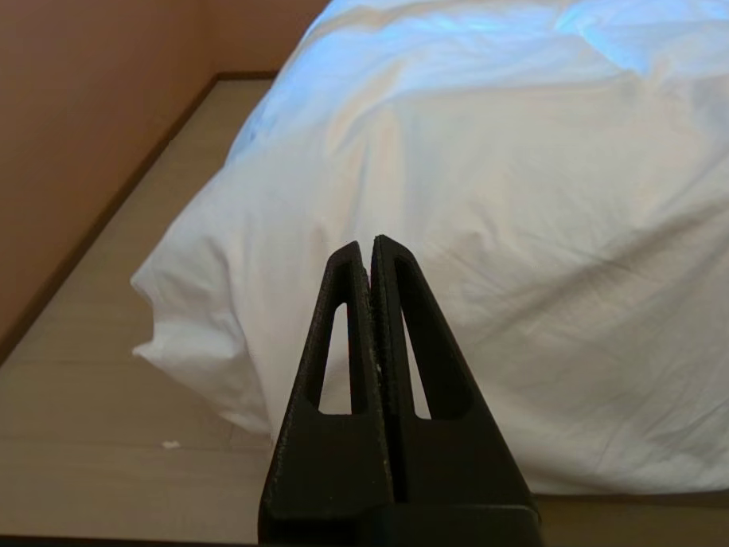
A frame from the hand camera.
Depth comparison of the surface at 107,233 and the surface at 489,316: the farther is the surface at 107,233.
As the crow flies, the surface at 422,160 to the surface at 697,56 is 18 in.
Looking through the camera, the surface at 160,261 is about 22 in away.
